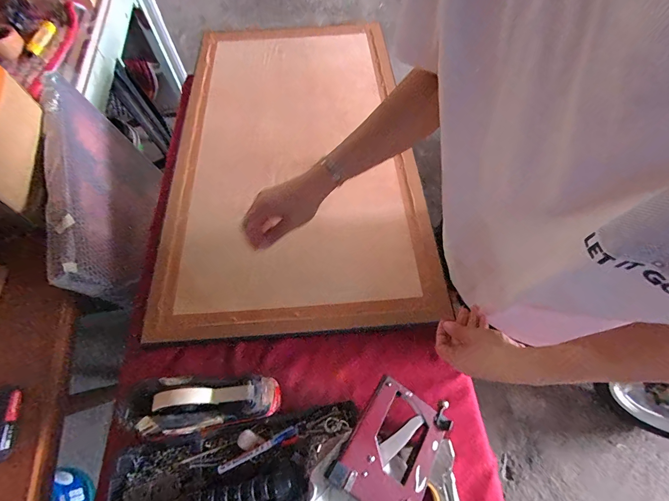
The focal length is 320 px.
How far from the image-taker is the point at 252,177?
0.769m

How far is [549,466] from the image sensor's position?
1103 mm

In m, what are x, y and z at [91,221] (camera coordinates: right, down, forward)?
(-0.483, -0.057, 0.639)

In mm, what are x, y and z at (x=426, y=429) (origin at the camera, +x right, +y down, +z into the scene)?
(139, 270, 486)

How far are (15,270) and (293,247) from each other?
0.505m

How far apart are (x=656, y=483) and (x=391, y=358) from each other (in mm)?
1248

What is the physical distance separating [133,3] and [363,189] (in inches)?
60.82

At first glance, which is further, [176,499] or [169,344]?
[169,344]

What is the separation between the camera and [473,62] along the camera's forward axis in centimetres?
30.8

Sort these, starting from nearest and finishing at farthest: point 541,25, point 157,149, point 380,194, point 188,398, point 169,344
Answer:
point 541,25 → point 188,398 → point 169,344 → point 380,194 → point 157,149

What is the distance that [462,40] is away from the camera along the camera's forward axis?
30.8 cm

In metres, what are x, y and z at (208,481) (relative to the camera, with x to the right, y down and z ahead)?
(-0.180, 0.331, 0.461)

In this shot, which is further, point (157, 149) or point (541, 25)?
point (157, 149)

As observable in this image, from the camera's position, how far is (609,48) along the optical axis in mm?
181

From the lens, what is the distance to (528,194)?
313 mm

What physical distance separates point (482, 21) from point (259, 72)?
0.814m

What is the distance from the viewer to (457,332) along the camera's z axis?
487 mm

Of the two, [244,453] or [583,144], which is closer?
[583,144]

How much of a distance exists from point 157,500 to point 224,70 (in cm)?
101.7

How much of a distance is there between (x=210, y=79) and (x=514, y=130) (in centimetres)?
90.0

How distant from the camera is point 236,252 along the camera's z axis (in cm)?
65.5

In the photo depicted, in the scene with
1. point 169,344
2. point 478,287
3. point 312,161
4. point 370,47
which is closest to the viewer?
point 478,287

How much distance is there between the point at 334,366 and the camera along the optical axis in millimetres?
567
